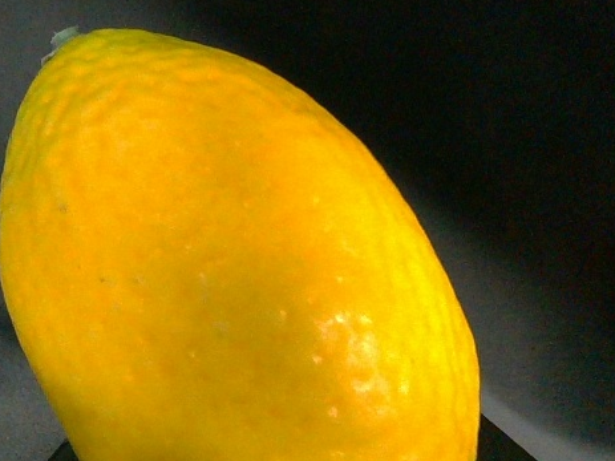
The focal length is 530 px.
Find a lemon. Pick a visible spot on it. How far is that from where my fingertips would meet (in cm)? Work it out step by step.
Where the fingertips would meet: pixel (270, 371), depth ≈ 10.0 cm
Lemon: pixel (242, 312), depth ≈ 5.6 cm
Forward = object depth − fingertip depth = 5.6 − 10.0 = -4.4 cm
Right of the fingertips ≈ -0.6 cm
Down from the fingertips ≈ -1.6 cm
Distance = √(forward² + right² + down²) = √((-4.4)² + (-0.6)² + (-1.6)²) = 4.7 cm
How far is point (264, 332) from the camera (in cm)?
5.6
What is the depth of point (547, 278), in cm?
14.0
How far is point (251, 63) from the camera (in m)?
0.071
